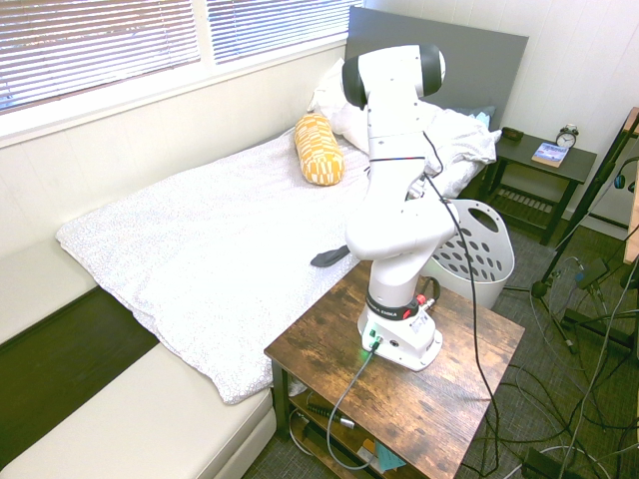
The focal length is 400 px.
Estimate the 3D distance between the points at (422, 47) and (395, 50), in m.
0.052
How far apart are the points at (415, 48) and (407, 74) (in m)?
0.054
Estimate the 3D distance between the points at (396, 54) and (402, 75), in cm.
4.3
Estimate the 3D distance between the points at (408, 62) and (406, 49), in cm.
3.1
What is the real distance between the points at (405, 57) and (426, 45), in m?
0.048
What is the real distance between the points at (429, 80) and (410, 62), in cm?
5.1
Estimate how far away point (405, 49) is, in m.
0.785
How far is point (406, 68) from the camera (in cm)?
77.8
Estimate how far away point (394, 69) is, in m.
0.782
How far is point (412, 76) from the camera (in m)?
0.782
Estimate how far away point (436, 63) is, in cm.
77.2
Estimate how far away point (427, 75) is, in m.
0.777
